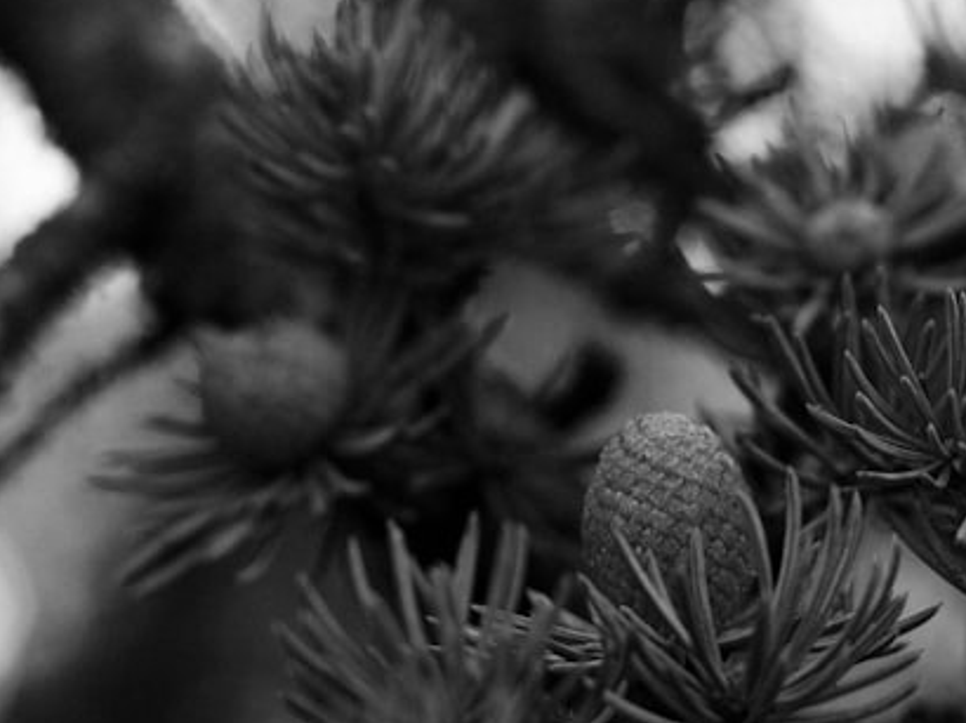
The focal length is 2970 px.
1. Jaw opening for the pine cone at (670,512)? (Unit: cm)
around 2.3 centimetres
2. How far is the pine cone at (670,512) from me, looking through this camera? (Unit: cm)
around 36.6 centimetres
